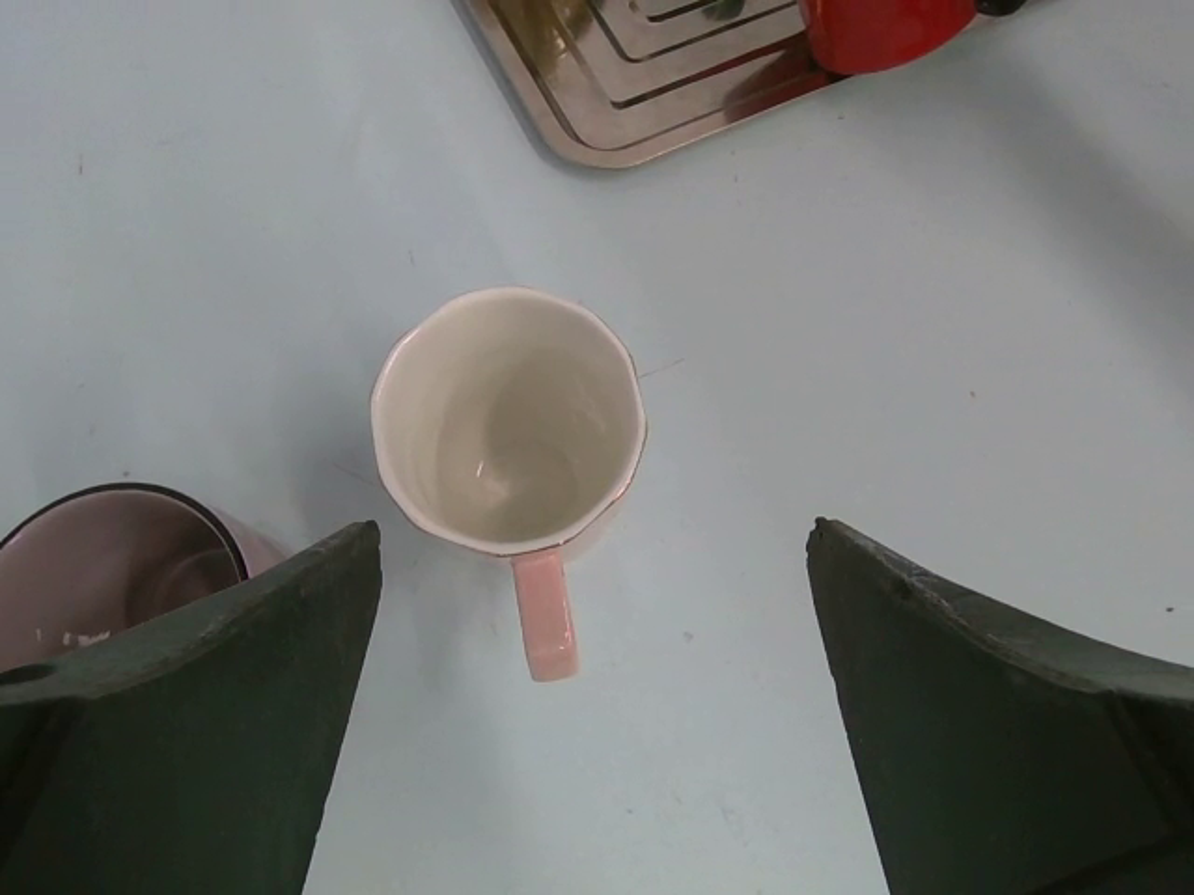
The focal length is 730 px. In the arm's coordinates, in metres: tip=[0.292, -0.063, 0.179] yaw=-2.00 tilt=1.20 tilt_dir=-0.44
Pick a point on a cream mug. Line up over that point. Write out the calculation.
Cream mug: pixel (508, 401)
Going straight down, the gripper lands at: (591, 619)
Error right in the picture ≈ -0.033 m
Error up in the picture ≈ 0.081 m
Picture right, in the arm's axes = (cos(yaw), sin(yaw)) = (cos(-2.00), sin(-2.00)) = (-0.416, -0.909)
Picture up, in the arm's axes = (-sin(yaw), cos(yaw)) = (0.909, -0.416)
Move = error right × picture right + error up × picture up = -0.033 × (-0.416, -0.909) + 0.081 × (0.909, -0.416) = (0.087, -0.004) m
Target = tip + move = (0.292, -0.063) + (0.087, -0.004) = (0.379, -0.067) m
Length of the move = √(0.087² + (-0.004)²) = 0.087 m
Lined up already (within 0.02 m)? 0.087 ≥ 0.02, so no
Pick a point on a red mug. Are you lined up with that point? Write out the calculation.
Red mug: pixel (855, 36)
Going straight down, the gripper lands at: (591, 619)
Error right in the picture ≈ 0.132 m
Error up in the picture ≈ 0.275 m
Picture right, in the arm's axes = (cos(yaw), sin(yaw)) = (cos(-2.00), sin(-2.00)) = (-0.416, -0.909)
Picture up, in the arm's axes = (-sin(yaw), cos(yaw)) = (0.909, -0.416)
Move = error right × picture right + error up × picture up = 0.132 × (-0.416, -0.909) + 0.275 × (0.909, -0.416) = (0.195, -0.234) m
Target = tip + move = (0.292, -0.063) + (0.195, -0.234) = (0.487, -0.297) m
Length of the move = √(0.195² + (-0.234)²) = 0.305 m
Lined up (within 0.02 m)? 0.305 ≥ 0.02, so no
